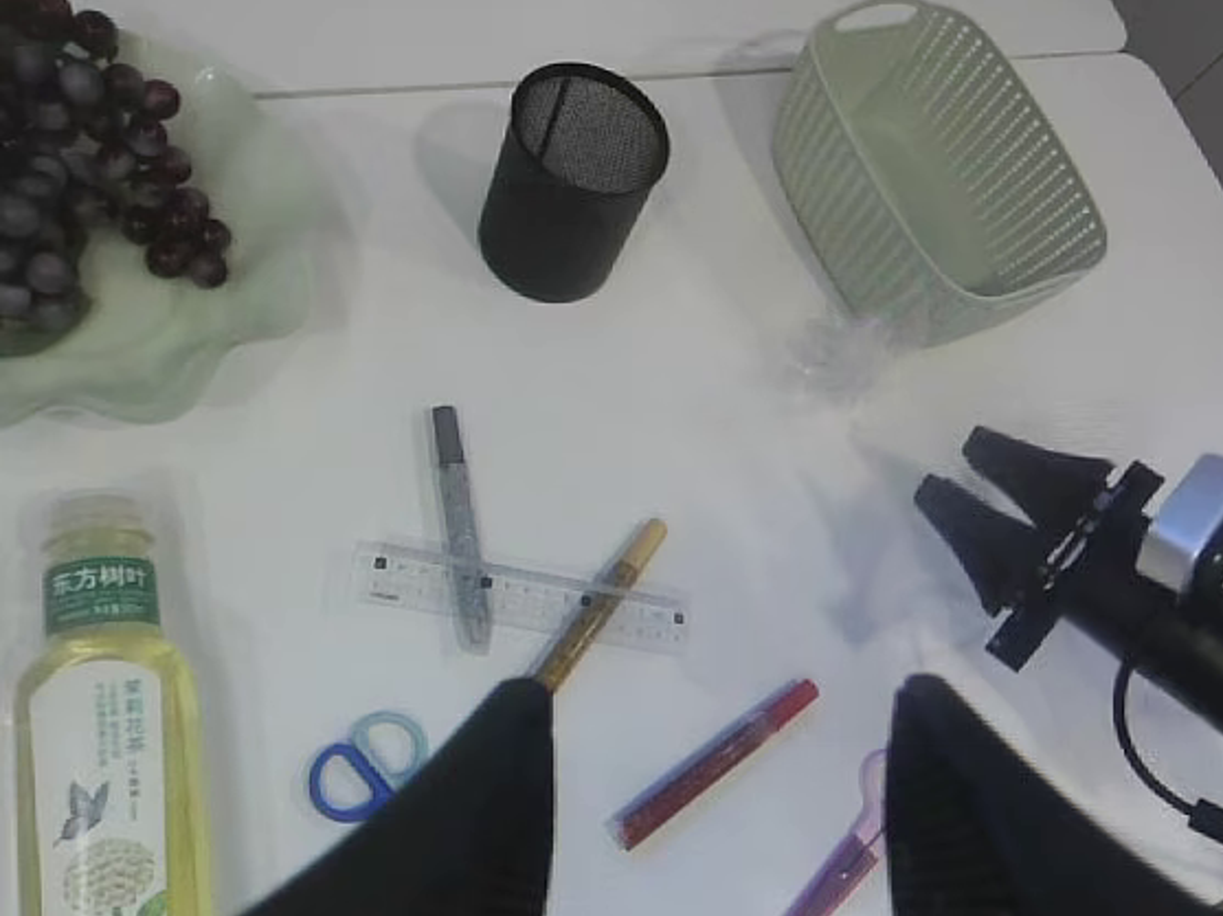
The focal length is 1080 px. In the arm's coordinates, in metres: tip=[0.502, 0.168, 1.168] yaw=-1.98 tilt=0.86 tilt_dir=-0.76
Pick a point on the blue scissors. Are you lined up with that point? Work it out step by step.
Blue scissors: pixel (358, 754)
Going straight down, the gripper lands at: (359, 898)
Error right in the picture ≈ -0.009 m
Error up in the picture ≈ 0.058 m
Picture right, in the arm's axes = (cos(yaw), sin(yaw)) = (cos(-1.98), sin(-1.98)) = (-0.398, -0.917)
Picture up, in the arm's axes = (-sin(yaw), cos(yaw)) = (0.917, -0.398)
Move = error right × picture right + error up × picture up = -0.009 × (-0.398, -0.917) + 0.058 × (0.917, -0.398) = (0.057, -0.015) m
Goal = tip + move = (0.502, 0.168) + (0.057, -0.015) = (0.559, 0.153) m
Length of the move = √(0.057² + (-0.015)²) = 0.059 m
Lined up (within 0.02 m)? 0.059 ≥ 0.02, so no
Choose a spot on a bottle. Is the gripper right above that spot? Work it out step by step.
Bottle: pixel (115, 844)
Going straight down, the gripper lands at: (359, 898)
Error right in the picture ≈ -0.092 m
Error up in the picture ≈ 0.014 m
Picture right, in the arm's axes = (cos(yaw), sin(yaw)) = (cos(-1.98), sin(-1.98)) = (-0.398, -0.917)
Picture up, in the arm's axes = (-sin(yaw), cos(yaw)) = (0.917, -0.398)
Move = error right × picture right + error up × picture up = -0.092 × (-0.398, -0.917) + 0.014 × (0.917, -0.398) = (0.049, 0.079) m
Goal = tip + move = (0.502, 0.168) + (0.049, 0.079) = (0.551, 0.247) m
Length of the move = √(0.049² + 0.079²) = 0.093 m
Lined up (within 0.02 m)? 0.093 ≥ 0.02, so no
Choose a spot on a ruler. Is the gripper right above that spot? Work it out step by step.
Ruler: pixel (391, 574)
Going straight down, the gripper lands at: (359, 898)
Error right in the picture ≈ -0.006 m (measured parallel to the ground, though from here the point appears right of the landing spot)
Error up in the picture ≈ 0.140 m
Picture right, in the arm's axes = (cos(yaw), sin(yaw)) = (cos(-1.98), sin(-1.98)) = (-0.398, -0.917)
Picture up, in the arm's axes = (-sin(yaw), cos(yaw)) = (0.917, -0.398)
Move = error right × picture right + error up × picture up = -0.006 × (-0.398, -0.917) + 0.140 × (0.917, -0.398) = (0.131, -0.050) m
Goal = tip + move = (0.502, 0.168) + (0.131, -0.050) = (0.633, 0.118) m
Length of the move = √(0.131² + (-0.050)²) = 0.140 m
Lined up (within 0.02 m)? 0.140 ≥ 0.02, so no
